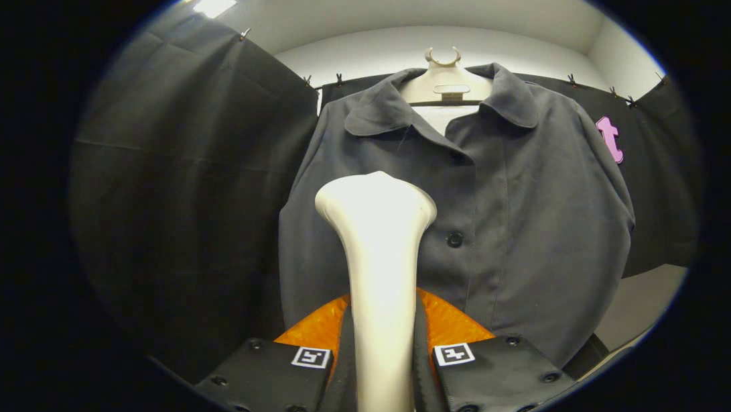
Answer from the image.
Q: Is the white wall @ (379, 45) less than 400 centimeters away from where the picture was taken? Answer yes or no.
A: yes
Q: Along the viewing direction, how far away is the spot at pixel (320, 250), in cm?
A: Maybe 25.7 centimeters.
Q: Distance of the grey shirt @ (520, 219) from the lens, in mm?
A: Its depth is about 192 millimeters.
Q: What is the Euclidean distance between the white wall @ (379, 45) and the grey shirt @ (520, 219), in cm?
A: About 230.6 centimeters.
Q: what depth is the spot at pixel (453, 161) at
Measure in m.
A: 0.224 meters.
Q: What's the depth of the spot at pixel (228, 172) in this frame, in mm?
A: Maybe 670 millimeters.
